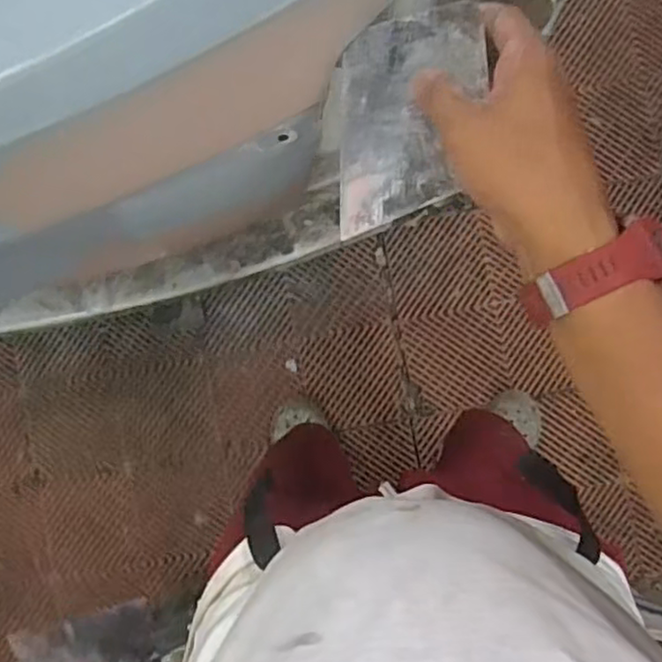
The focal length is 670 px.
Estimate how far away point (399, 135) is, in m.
0.40
